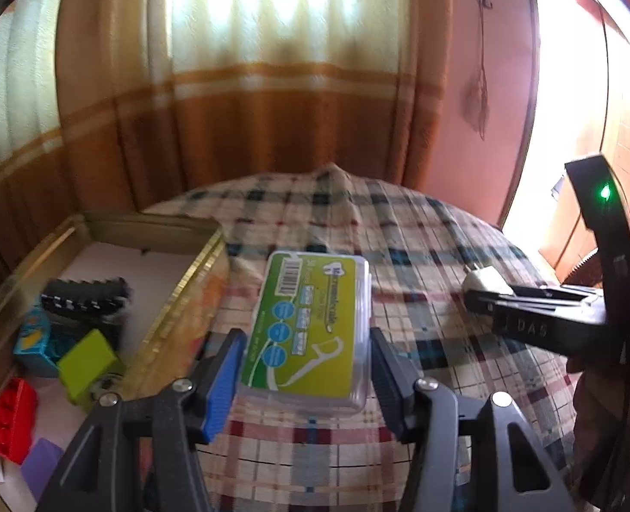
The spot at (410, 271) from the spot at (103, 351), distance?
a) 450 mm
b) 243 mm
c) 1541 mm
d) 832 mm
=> b) 243 mm
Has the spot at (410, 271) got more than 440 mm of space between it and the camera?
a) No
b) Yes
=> a) No
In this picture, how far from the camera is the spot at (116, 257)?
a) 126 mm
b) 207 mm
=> b) 207 mm
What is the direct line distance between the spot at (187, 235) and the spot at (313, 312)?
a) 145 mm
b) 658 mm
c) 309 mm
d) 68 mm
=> a) 145 mm
